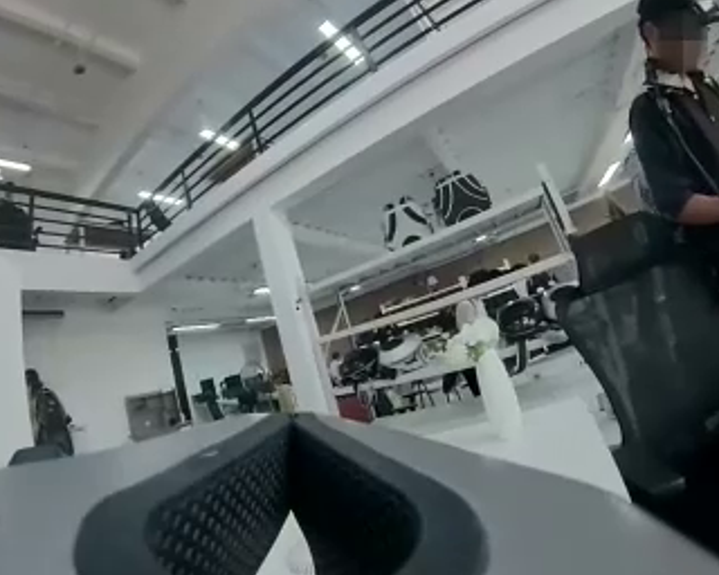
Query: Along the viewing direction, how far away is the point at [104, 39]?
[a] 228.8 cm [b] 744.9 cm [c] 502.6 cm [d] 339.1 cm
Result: d
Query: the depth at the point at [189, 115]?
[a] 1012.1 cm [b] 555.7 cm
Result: b
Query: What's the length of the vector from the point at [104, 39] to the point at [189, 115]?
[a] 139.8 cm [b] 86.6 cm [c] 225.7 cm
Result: c
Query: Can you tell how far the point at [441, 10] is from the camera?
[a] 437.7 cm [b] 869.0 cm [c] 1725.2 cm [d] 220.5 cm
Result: d
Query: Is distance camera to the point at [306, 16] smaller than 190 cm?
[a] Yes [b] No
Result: b
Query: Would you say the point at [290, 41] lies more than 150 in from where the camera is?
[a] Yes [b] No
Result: a
